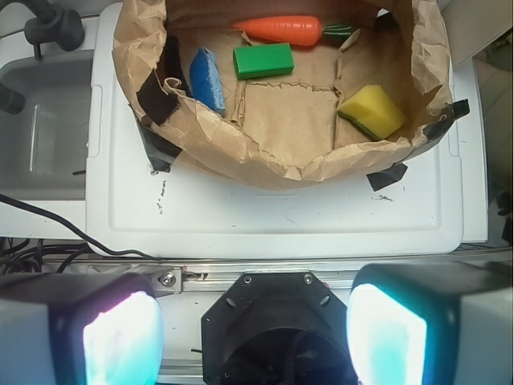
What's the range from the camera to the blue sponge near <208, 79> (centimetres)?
About 25.7 cm
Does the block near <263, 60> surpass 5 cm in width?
No
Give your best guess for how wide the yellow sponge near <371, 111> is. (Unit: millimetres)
About 41 mm
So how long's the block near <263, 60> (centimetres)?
About 6.2 cm
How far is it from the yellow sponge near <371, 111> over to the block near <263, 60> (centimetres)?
About 12.1 cm
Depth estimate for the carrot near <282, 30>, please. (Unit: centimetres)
About 27.0 cm
